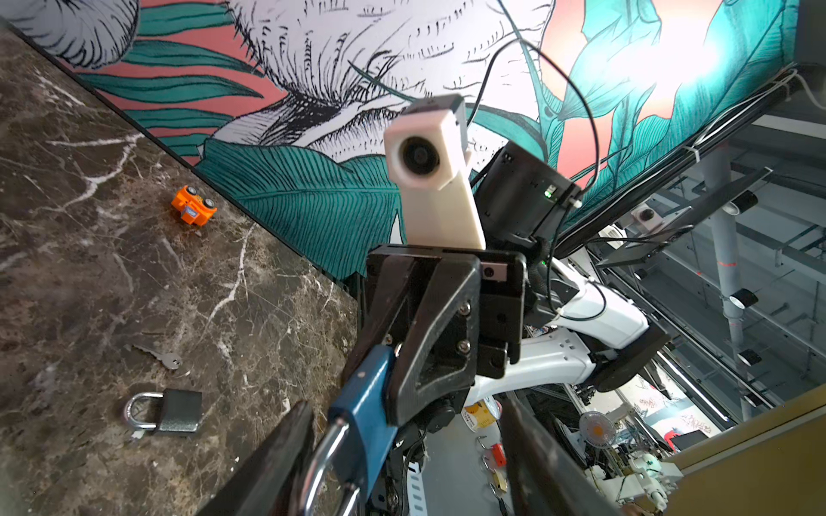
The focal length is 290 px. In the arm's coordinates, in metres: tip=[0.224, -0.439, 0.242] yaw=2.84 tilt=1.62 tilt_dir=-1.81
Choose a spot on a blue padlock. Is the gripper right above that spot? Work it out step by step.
Blue padlock: at (362, 402)
Spot straight below the gripper: (365, 442)
Error right in the picture ≈ -0.010 m
Error up in the picture ≈ 0.004 m
Picture right, in the arm's axes = (cos(yaw), sin(yaw)) = (cos(2.84), sin(2.84)) = (-0.955, 0.297)
Picture up, in the arm's axes = (-sin(yaw), cos(yaw)) = (-0.297, -0.955)
Move = error right × picture right + error up × picture up = -0.010 × (-0.955, 0.297) + 0.004 × (-0.297, -0.955) = (0.008, -0.007) m
Target = tip + move = (0.224, -0.439) + (0.008, -0.007) = (0.232, -0.446) m
Length of the move = √(0.008² + (-0.007)²) = 0.011 m
Lined up (within 0.02 m)? 0.011 < 0.02, so yes
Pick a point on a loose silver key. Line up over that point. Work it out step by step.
Loose silver key: at (162, 357)
Spot straight below the gripper: (365, 442)
Error right in the picture ≈ -0.072 m
Error up in the picture ≈ 0.139 m
Picture right, in the arm's axes = (cos(yaw), sin(yaw)) = (cos(2.84), sin(2.84)) = (-0.955, 0.297)
Picture up, in the arm's axes = (-sin(yaw), cos(yaw)) = (-0.297, -0.955)
Move = error right × picture right + error up × picture up = -0.072 × (-0.955, 0.297) + 0.139 × (-0.297, -0.955) = (0.027, -0.154) m
Target = tip + move = (0.224, -0.439) + (0.027, -0.154) = (0.251, -0.593) m
Length of the move = √(0.027² + (-0.154)²) = 0.156 m
Already lined up (within 0.02 m)? 0.156 ≥ 0.02, so no
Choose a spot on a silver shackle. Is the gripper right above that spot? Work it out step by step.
Silver shackle: at (323, 460)
Spot straight below the gripper: (365, 442)
Error right in the picture ≈ -0.013 m
Error up in the picture ≈ -0.011 m
Picture right, in the arm's axes = (cos(yaw), sin(yaw)) = (cos(2.84), sin(2.84)) = (-0.955, 0.297)
Picture up, in the arm's axes = (-sin(yaw), cos(yaw)) = (-0.297, -0.955)
Move = error right × picture right + error up × picture up = -0.013 × (-0.955, 0.297) + (-0.011) × (-0.297, -0.955) = (0.016, 0.007) m
Target = tip + move = (0.224, -0.439) + (0.016, 0.007) = (0.240, -0.432) m
Length of the move = √(0.016² + 0.007²) = 0.017 m
Lined up (within 0.02 m)? 0.017 < 0.02, so yes
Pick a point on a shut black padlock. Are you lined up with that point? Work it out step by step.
Shut black padlock: at (177, 411)
Spot straight below the gripper: (365, 442)
Error right in the picture ≈ -0.036 m
Error up in the picture ≈ 0.104 m
Picture right, in the arm's axes = (cos(yaw), sin(yaw)) = (cos(2.84), sin(2.84)) = (-0.955, 0.297)
Picture up, in the arm's axes = (-sin(yaw), cos(yaw)) = (-0.297, -0.955)
Move = error right × picture right + error up × picture up = -0.036 × (-0.955, 0.297) + 0.104 × (-0.297, -0.955) = (0.003, -0.110) m
Target = tip + move = (0.224, -0.439) + (0.003, -0.110) = (0.227, -0.549) m
Length of the move = √(0.003² + (-0.110)²) = 0.110 m
Lined up (within 0.02 m)? 0.110 ≥ 0.02, so no
